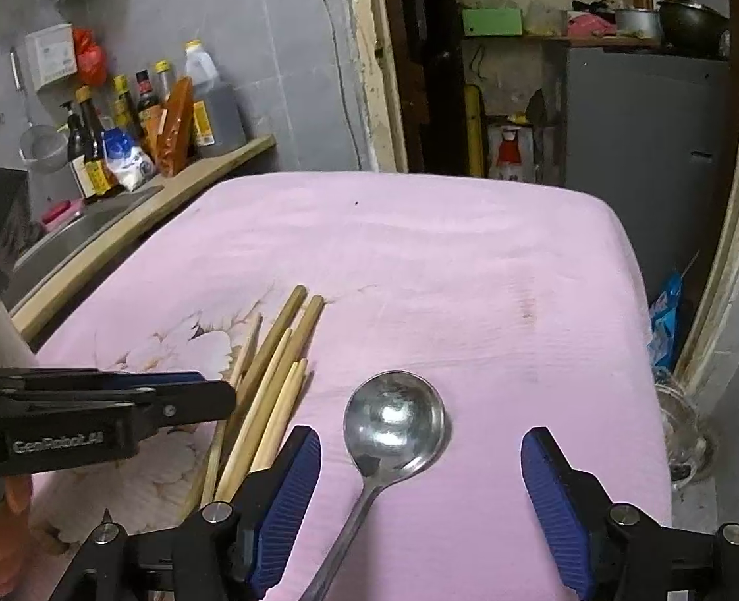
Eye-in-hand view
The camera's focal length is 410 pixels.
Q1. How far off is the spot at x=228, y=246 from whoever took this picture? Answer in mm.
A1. 349 mm.

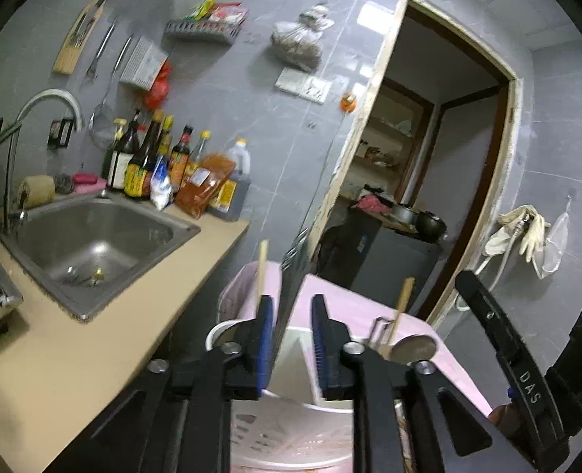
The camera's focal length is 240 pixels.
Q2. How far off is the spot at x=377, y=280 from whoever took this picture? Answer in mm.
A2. 1278 mm.

